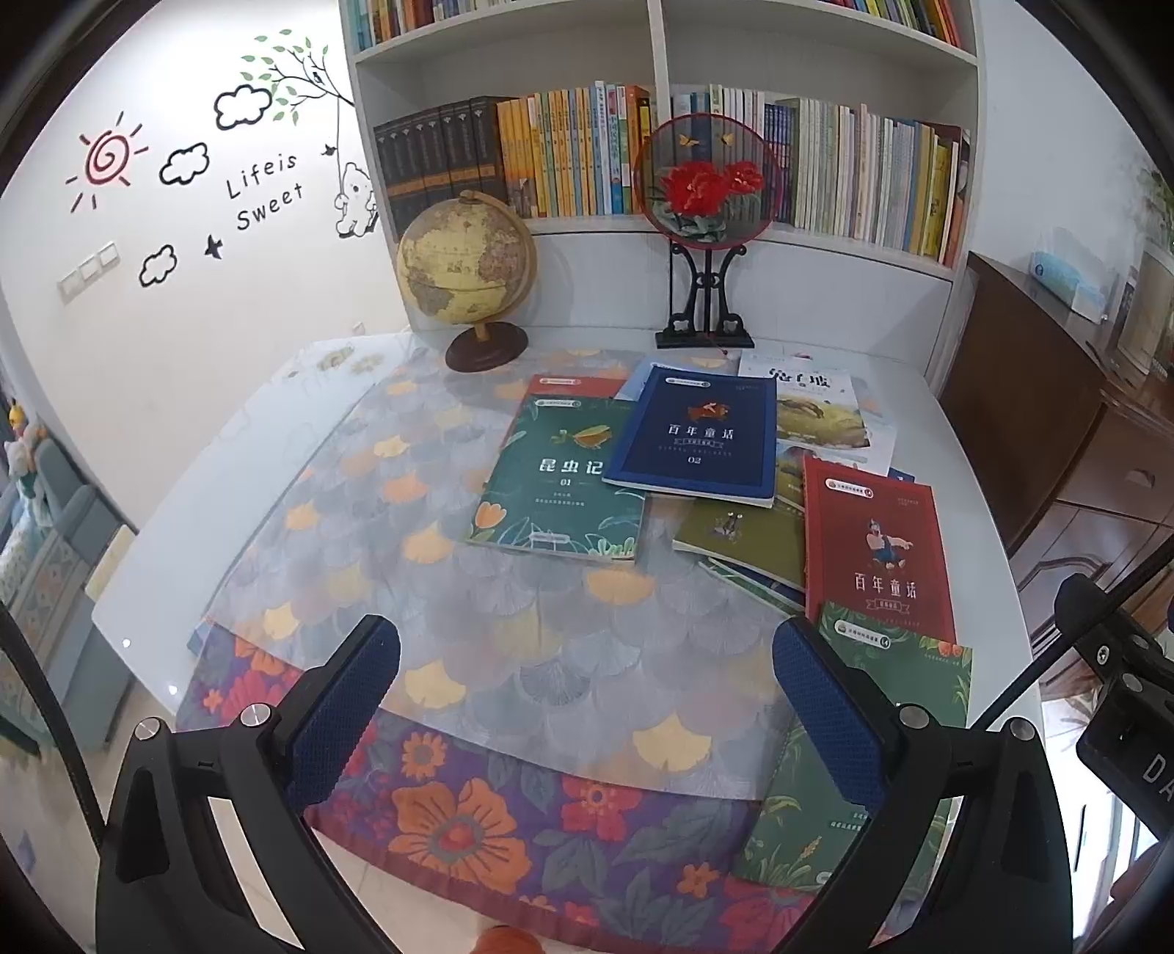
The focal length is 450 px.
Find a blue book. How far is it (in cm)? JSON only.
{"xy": [698, 436], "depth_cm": 45.9}
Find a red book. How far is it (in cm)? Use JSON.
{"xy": [877, 545], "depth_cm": 34.6}
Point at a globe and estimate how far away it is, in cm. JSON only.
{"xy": [467, 268], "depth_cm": 51.2}
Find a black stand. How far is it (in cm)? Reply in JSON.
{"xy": [706, 337], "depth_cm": 64.8}
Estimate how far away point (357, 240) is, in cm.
180.1
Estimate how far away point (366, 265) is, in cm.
192.0
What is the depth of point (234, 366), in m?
1.315
